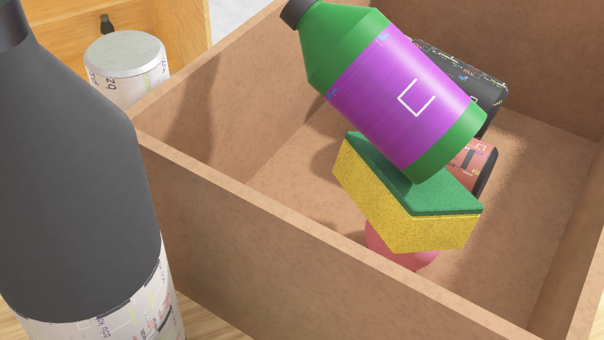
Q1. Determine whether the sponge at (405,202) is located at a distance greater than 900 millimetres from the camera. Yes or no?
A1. No

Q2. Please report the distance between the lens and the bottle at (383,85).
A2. ~356 millimetres

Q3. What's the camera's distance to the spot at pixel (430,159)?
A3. ~362 millimetres

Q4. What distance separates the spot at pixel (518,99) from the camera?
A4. ~635 millimetres

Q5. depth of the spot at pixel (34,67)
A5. ~217 millimetres

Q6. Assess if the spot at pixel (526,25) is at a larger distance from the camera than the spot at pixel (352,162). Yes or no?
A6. Yes

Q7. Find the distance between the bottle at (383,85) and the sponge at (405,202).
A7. ~80 millimetres

